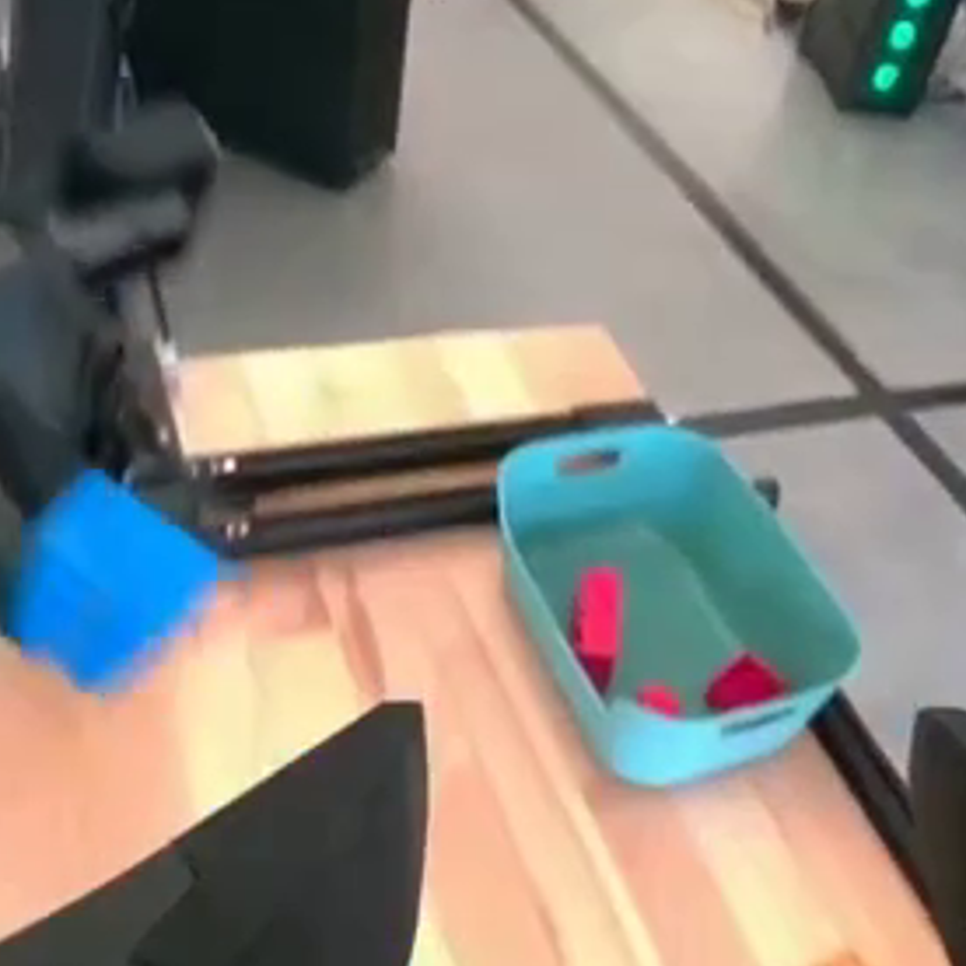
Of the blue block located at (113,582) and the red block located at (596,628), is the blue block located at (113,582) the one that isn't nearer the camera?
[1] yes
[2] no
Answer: [2] no
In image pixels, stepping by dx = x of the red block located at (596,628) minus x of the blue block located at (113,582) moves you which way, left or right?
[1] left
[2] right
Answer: [2] right
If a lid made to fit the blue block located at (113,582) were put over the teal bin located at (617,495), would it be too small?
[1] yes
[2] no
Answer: [1] yes
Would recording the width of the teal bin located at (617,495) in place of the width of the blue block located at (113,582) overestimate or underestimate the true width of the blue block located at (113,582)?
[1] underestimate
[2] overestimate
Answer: [2] overestimate
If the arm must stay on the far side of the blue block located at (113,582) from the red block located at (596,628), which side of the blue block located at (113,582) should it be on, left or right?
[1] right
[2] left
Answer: [2] left
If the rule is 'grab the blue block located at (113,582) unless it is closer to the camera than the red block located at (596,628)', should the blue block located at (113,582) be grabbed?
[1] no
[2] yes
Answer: [1] no
